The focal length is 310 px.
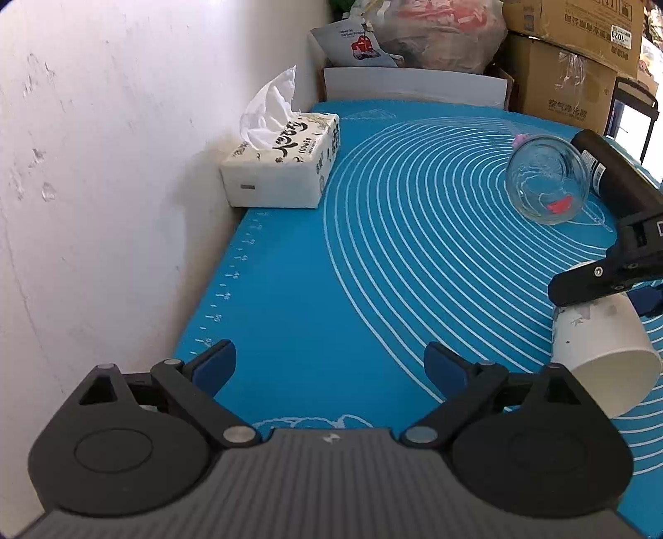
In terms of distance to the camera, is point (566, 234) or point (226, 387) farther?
point (566, 234)

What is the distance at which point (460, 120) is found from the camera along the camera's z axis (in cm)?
42.4

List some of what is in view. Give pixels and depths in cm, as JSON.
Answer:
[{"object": "blue mat", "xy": [332, 270], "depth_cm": 21.7}, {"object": "tissue box", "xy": [282, 170], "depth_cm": 24.5}]

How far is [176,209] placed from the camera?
0.201m

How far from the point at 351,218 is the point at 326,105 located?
362mm

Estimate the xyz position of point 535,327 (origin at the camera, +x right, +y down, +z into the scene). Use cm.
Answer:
(13.2, 3.7, 16.6)

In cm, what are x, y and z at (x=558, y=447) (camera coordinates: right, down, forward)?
(4.8, 3.8, 4.4)

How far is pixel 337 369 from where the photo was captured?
16.4 cm

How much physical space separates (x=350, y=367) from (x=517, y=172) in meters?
0.218

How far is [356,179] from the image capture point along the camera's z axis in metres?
0.303

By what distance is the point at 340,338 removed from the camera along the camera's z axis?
0.178 metres

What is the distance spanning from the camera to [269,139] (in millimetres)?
251

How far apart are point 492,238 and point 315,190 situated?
0.155m

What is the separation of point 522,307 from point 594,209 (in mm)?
204

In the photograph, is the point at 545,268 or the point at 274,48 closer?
the point at 545,268

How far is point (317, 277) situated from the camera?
21.3 centimetres

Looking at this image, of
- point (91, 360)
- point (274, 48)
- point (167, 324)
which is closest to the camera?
point (91, 360)

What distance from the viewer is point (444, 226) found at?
242 millimetres
